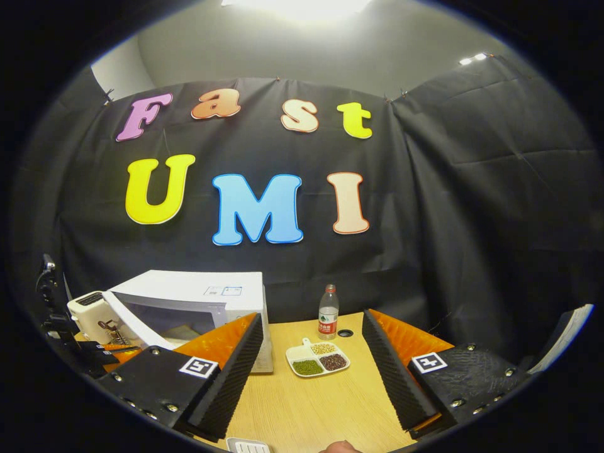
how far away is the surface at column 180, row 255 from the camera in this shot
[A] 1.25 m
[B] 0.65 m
B
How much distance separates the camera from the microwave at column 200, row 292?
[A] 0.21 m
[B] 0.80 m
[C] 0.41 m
C
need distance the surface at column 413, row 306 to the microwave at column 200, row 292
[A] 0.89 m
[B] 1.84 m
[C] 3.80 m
A
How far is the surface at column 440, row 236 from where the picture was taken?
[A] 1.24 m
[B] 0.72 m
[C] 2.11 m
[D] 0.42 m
B
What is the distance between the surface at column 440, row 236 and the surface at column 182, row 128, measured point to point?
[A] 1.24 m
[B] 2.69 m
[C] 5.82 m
A
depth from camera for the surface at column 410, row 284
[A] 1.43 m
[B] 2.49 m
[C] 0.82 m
C
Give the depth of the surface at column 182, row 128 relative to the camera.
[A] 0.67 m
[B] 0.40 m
A
